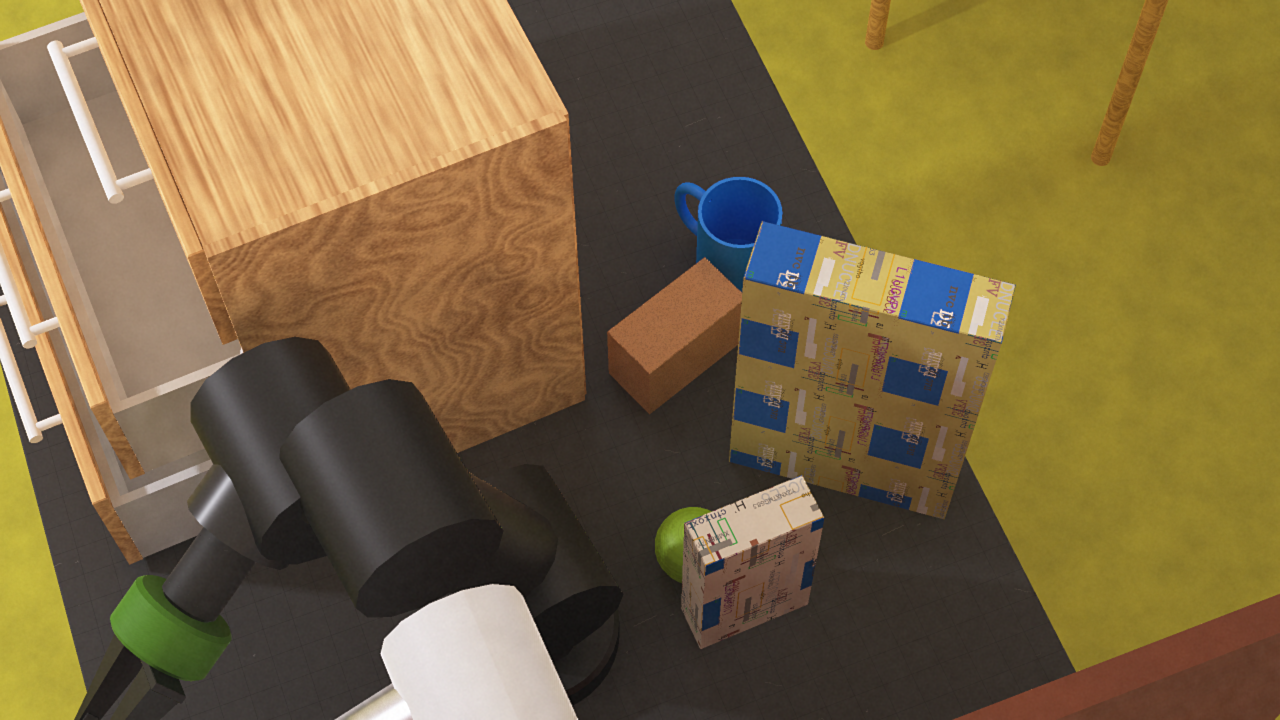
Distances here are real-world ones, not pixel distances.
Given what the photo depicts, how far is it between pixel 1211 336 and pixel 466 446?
139.4 centimetres

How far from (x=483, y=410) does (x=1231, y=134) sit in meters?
1.623

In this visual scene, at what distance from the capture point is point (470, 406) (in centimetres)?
164.1

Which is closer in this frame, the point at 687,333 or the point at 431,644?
the point at 431,644

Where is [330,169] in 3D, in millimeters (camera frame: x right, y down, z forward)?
(-210, -129, 1336)

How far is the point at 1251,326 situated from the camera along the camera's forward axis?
2.731 metres

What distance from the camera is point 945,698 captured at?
1595 mm

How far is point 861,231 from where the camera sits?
280.7cm

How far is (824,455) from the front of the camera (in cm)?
163.1

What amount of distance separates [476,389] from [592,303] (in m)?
0.192

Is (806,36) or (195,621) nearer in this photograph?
(195,621)

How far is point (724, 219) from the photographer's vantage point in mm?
1766

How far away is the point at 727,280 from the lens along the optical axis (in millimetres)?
1693

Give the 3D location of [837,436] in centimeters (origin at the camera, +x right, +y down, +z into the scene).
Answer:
(16.0, 6.2, 159.4)

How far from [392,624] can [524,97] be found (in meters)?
0.495

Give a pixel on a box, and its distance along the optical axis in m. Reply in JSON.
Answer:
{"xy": [750, 561], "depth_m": 1.489}

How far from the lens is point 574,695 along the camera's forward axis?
61.86 inches

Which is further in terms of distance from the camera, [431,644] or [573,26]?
[573,26]
